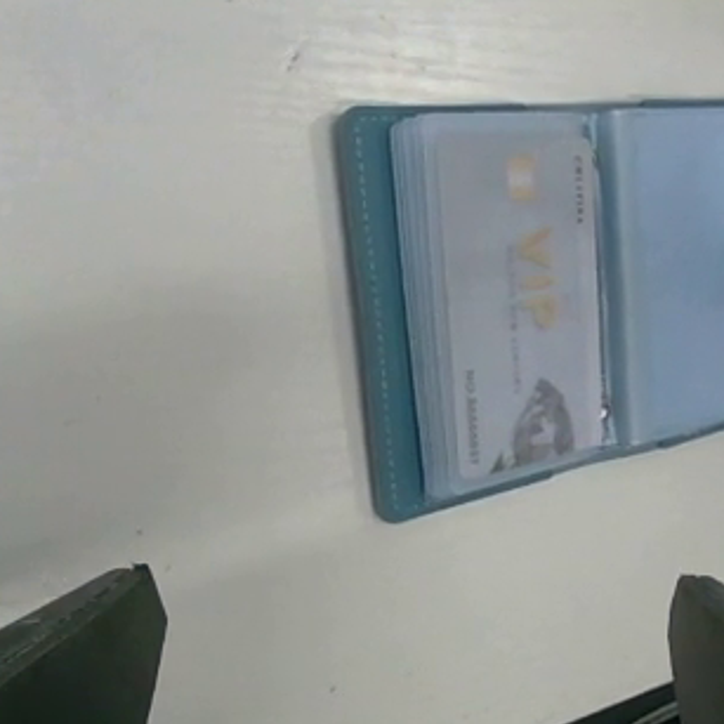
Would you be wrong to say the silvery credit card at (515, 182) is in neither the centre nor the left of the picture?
no
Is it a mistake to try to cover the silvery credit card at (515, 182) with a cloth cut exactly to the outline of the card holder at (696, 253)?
no
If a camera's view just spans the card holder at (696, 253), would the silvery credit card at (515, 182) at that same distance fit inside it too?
yes
